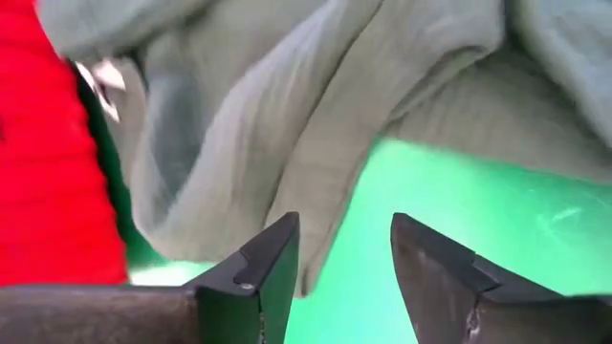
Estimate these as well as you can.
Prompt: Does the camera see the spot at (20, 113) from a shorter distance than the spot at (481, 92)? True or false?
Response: false

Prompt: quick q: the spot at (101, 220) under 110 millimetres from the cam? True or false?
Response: false

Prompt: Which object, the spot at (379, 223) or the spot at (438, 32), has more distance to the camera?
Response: the spot at (379, 223)

